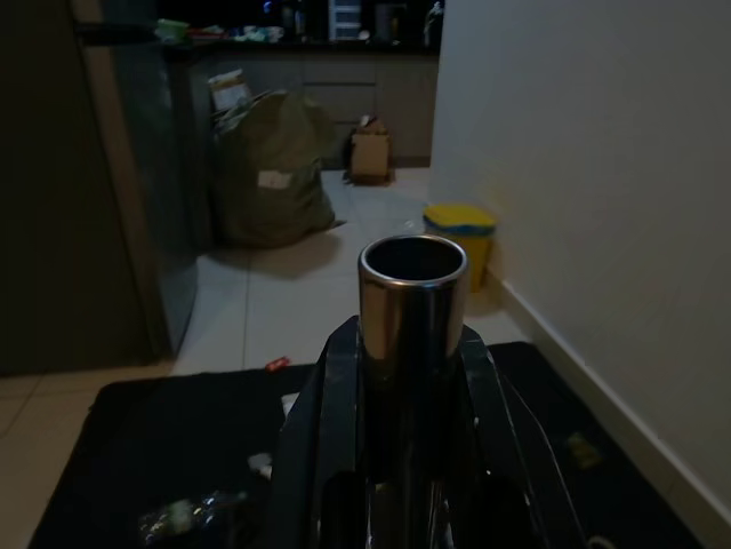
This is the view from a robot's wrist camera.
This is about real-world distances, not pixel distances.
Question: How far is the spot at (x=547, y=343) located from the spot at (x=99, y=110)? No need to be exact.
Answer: Approx. 43 inches

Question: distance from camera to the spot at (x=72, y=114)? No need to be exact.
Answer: Approx. 33 inches

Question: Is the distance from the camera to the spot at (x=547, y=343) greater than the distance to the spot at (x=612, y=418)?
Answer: Yes

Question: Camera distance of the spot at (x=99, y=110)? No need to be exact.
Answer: Approx. 33 inches

